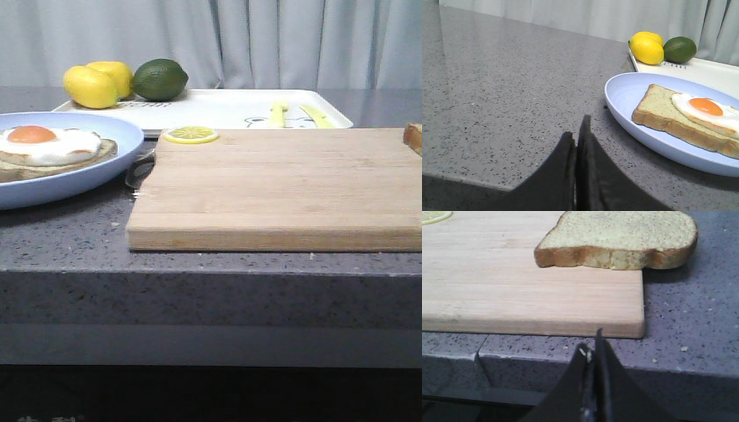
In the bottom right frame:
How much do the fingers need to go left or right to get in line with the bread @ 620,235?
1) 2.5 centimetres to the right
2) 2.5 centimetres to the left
1) 2.5 centimetres to the right
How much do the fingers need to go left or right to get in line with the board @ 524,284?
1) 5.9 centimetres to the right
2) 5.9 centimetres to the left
2) 5.9 centimetres to the left
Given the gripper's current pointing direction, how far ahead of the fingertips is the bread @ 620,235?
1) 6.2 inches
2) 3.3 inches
1) 6.2 inches
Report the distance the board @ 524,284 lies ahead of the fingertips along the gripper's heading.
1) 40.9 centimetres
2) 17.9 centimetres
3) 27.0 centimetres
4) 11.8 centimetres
4) 11.8 centimetres
